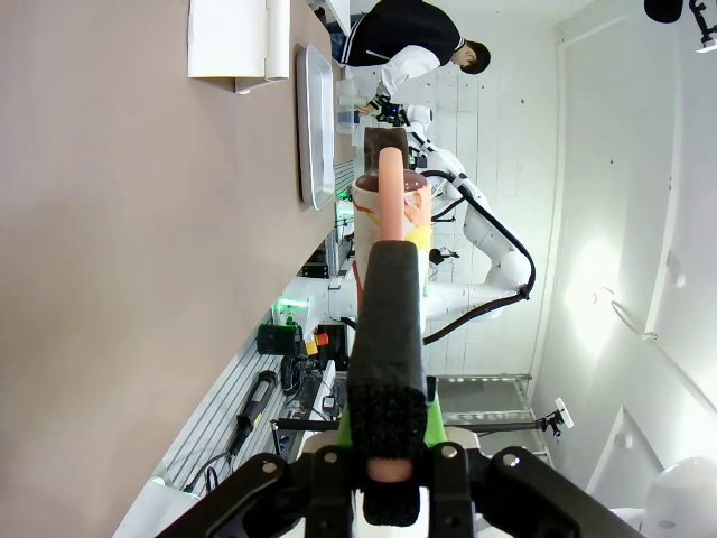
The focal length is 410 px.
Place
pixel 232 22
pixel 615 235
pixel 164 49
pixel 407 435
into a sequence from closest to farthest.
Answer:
pixel 407 435
pixel 164 49
pixel 232 22
pixel 615 235

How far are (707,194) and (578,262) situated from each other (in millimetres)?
1741

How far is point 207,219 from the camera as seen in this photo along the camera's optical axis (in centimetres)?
42.5

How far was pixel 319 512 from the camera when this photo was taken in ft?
0.262

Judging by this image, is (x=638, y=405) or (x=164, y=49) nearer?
(x=164, y=49)

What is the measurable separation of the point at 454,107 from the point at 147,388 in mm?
3819

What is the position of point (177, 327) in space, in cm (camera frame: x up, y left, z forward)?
(-5.1, 17.6, 36.6)

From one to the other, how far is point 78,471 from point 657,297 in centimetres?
264.9

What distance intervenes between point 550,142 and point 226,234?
3.834 metres

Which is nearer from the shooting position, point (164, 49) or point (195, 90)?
point (164, 49)

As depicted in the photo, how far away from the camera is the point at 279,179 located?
68.2cm

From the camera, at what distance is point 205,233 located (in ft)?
1.384

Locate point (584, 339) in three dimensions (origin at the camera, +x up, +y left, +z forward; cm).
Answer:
(-53.2, -187.0, 300.0)

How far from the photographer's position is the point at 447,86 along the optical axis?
3.508 metres

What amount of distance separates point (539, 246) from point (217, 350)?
3896mm

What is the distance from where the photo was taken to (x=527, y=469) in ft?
0.288

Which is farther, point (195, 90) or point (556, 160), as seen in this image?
point (556, 160)

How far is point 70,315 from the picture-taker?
0.220m

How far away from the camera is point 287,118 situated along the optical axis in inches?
28.08

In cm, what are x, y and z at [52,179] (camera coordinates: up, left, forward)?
(5.9, 19.1, 19.7)

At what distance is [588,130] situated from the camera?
9.481 ft

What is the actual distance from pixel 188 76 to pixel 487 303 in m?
0.942

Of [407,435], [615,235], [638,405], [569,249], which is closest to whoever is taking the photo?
[407,435]
